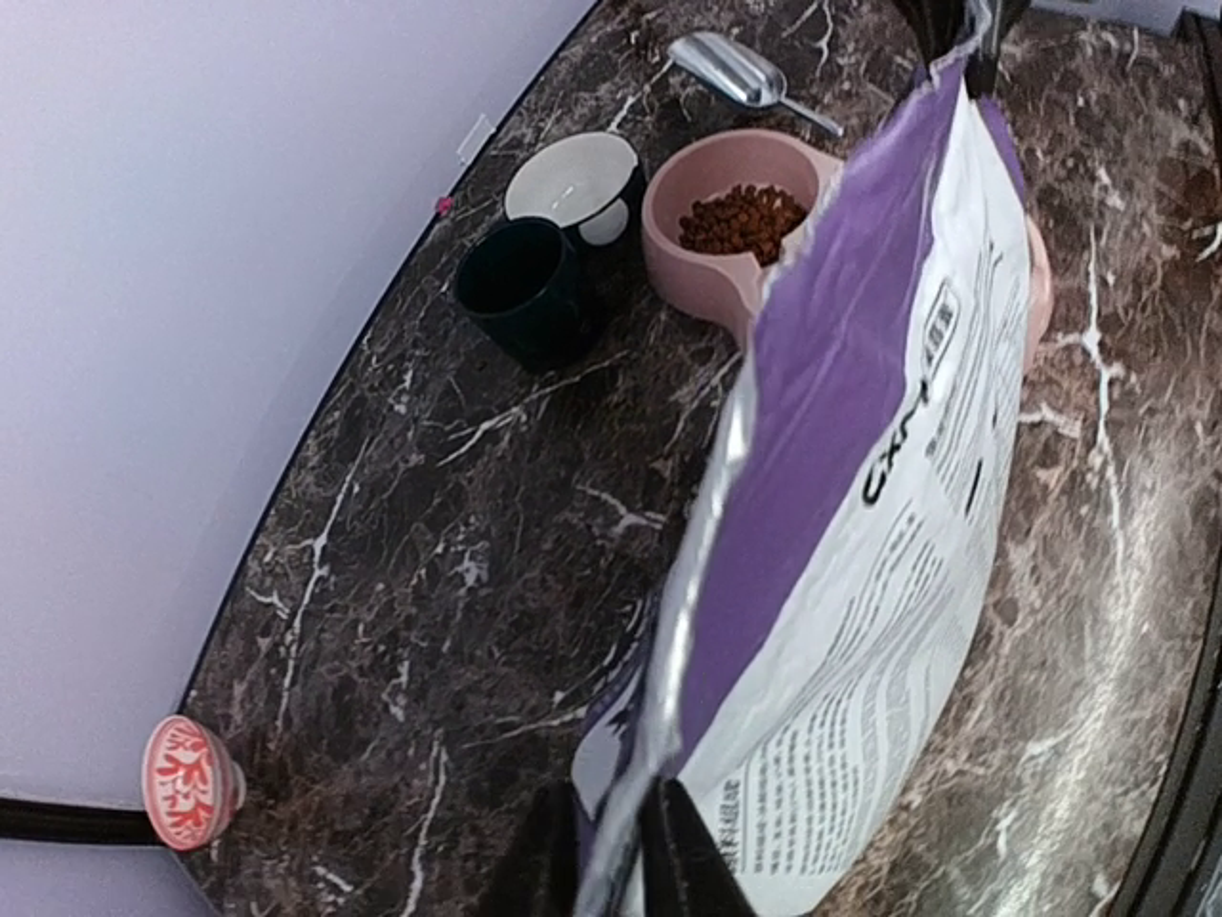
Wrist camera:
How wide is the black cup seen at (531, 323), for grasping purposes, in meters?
Maybe 0.079 m.

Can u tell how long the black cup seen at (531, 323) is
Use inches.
Somewhere around 4.5 in.

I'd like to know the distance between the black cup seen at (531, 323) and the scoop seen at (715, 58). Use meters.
Estimated: 0.303 m.

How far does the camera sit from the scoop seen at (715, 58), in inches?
About 19.3 in from the camera.

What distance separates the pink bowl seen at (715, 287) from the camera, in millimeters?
420 mm, roughly.

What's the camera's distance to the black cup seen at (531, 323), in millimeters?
It's roughly 430 mm from the lens.

